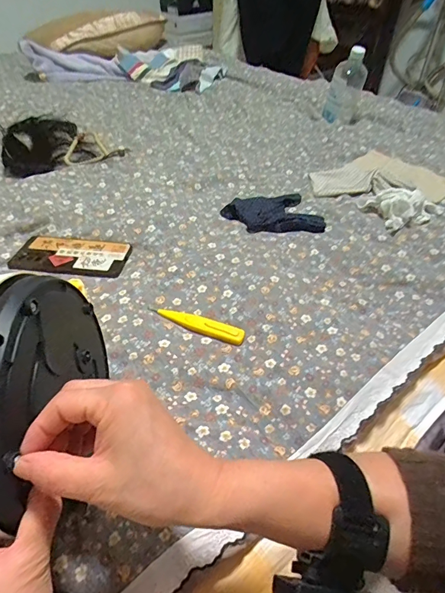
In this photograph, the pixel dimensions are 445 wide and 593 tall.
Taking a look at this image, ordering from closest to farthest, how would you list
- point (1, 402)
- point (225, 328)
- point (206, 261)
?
1. point (1, 402)
2. point (225, 328)
3. point (206, 261)

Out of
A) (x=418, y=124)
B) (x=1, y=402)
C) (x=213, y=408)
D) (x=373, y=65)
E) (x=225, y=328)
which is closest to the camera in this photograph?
(x=1, y=402)

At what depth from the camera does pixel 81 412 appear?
0.784ft

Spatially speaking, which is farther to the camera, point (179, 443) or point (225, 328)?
point (225, 328)

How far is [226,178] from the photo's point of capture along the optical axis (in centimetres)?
75.8

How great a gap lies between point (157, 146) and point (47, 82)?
0.572m

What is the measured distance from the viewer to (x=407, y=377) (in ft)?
1.540

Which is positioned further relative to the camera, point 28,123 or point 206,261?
point 28,123

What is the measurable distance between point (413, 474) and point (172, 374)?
10.17 inches

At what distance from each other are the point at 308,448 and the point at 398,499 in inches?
6.32

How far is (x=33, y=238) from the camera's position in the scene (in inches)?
24.28

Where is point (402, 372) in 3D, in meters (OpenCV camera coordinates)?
(0.217, 0.092, 0.471)

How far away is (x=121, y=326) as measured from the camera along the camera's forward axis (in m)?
0.476

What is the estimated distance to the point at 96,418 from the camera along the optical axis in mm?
235

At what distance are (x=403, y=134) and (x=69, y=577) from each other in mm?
960

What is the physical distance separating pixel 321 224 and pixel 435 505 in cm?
46.8

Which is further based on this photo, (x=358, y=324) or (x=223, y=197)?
(x=223, y=197)

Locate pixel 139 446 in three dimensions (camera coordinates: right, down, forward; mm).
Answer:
(-48, 88, 228)

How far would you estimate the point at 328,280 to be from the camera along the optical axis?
0.561m

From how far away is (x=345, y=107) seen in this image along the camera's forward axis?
0.940m

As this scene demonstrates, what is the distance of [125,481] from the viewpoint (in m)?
0.222

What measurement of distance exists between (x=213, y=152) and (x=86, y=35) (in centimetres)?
85.7

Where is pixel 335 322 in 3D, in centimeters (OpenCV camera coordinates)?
(14.6, 3.4, 50.0)
